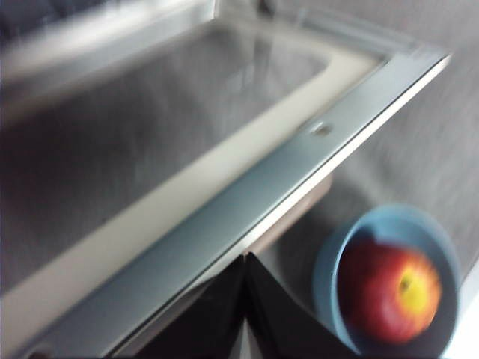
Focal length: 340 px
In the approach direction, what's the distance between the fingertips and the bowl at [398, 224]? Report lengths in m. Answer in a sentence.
Moving straight along its axis, the tool tip reaches the level of the bowl at [398, 224] after 0.137 meters.
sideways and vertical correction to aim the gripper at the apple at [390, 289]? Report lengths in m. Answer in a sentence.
To point right at the apple at [390, 289], I need to shift 0.097 meters right and 0.079 meters down.
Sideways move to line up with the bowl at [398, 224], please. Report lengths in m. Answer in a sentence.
To line the gripper up with the bowl at [398, 224], it needs to move 0.121 meters right.
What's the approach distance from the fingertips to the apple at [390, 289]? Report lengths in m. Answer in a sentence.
The axial distance from the jaws to the apple at [390, 289] is 0.084 meters.
